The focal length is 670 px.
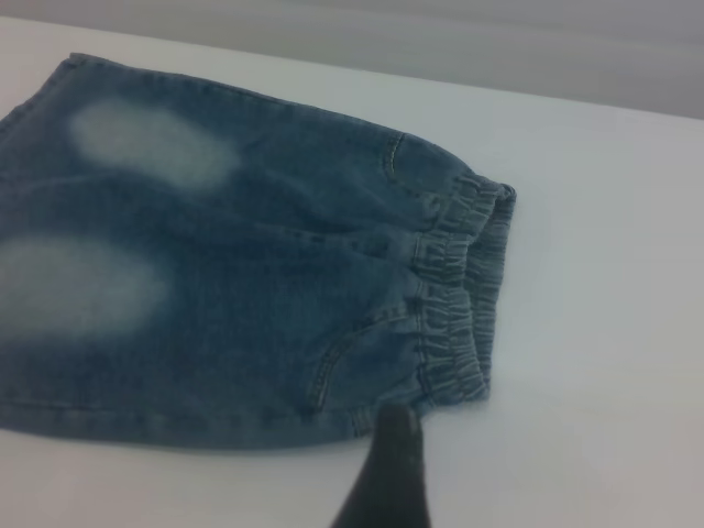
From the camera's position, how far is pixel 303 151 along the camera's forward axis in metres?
0.636

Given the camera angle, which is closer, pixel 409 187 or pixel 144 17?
pixel 409 187

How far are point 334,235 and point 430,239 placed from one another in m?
0.079

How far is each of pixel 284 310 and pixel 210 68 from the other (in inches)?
15.04

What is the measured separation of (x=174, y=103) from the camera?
683mm

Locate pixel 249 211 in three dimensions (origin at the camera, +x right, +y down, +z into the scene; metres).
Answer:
(-0.084, -0.051, 0.577)

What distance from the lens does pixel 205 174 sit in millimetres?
614

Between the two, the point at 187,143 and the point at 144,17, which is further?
the point at 144,17

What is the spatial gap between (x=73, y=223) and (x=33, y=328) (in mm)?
95

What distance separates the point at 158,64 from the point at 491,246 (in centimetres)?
45.3

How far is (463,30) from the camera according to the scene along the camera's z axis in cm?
78.0

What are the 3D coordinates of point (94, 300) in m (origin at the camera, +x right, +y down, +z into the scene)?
(-0.192, 0.023, 0.514)

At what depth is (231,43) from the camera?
847 mm

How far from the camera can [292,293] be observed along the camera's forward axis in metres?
0.520

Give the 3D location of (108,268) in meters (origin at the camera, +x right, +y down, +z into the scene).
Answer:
(-0.187, -0.001, 0.529)

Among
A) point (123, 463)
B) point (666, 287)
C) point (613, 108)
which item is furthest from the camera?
point (613, 108)

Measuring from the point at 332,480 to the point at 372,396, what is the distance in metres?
0.061

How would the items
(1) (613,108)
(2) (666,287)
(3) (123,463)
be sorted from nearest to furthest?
(3) (123,463) → (2) (666,287) → (1) (613,108)

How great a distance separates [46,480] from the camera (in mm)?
446

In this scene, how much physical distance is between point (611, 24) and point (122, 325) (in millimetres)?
606

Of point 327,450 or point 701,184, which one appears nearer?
point 327,450

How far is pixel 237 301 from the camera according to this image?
0.517 metres

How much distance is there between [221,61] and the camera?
77.9 cm
